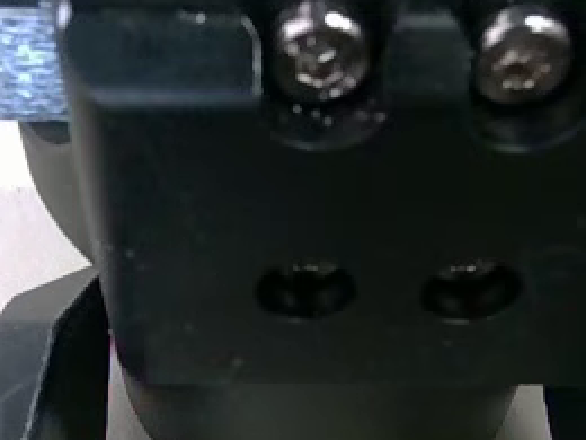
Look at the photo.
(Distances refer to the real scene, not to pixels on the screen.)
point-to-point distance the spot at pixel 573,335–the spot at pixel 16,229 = 8.2 centimetres
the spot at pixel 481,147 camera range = 5.3 centimetres
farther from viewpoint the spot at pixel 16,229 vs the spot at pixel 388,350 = The spot at pixel 16,229
